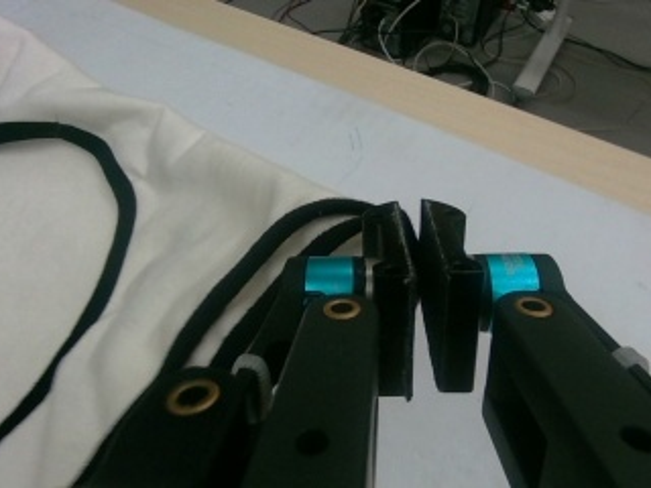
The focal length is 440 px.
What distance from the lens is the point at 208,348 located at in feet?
0.656

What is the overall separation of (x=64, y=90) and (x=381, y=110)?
21.8 cm

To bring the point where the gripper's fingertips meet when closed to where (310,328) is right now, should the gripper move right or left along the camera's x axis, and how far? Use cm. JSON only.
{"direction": "left", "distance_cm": 2.1}

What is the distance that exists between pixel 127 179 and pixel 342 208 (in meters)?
0.128

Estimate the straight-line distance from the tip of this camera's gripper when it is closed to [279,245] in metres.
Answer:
0.119

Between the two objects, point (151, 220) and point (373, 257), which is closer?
point (373, 257)

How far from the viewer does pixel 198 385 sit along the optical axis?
0.063 m

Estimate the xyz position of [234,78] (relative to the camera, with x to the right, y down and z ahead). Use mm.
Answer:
(-62, -116, 314)

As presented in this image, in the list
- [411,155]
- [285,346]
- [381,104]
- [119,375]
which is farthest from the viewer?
[381,104]

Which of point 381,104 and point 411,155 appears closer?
point 411,155

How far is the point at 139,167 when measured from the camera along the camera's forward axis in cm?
26.9

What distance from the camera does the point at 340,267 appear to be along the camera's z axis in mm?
91

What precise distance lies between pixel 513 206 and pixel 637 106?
1346 mm

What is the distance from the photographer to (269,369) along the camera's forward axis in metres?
0.075

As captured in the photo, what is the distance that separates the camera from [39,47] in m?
0.354

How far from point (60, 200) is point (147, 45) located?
0.154 metres

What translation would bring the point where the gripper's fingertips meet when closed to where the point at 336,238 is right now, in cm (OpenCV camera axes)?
(-1.3, -1.1, 10.6)

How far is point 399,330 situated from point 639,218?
0.716 ft

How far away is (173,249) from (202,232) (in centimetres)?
1.6

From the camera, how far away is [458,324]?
0.082 m

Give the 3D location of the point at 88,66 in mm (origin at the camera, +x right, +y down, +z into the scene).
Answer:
(-170, -129, 334)

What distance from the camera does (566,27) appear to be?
1419 millimetres

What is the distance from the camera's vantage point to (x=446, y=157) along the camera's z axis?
265mm

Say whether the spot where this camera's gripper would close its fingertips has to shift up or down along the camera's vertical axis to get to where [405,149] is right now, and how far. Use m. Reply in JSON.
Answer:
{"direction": "up", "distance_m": 0.067}

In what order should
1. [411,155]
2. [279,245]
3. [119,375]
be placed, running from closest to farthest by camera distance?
[119,375] < [279,245] < [411,155]

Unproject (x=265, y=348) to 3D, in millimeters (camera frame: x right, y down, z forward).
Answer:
(-10, 18, 77)

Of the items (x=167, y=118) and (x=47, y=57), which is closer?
(x=167, y=118)
